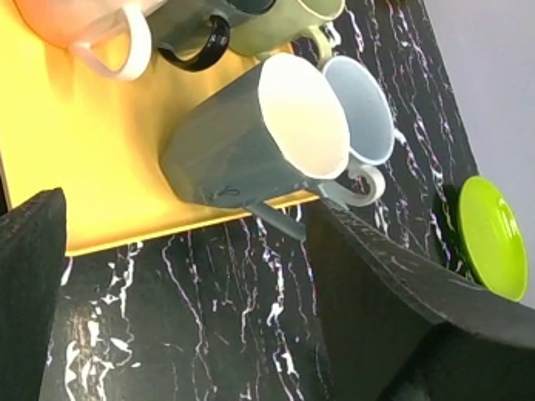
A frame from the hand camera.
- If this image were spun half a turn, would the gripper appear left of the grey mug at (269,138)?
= no
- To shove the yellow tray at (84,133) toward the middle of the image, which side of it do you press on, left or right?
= left
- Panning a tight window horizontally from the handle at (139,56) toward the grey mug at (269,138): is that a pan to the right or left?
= right
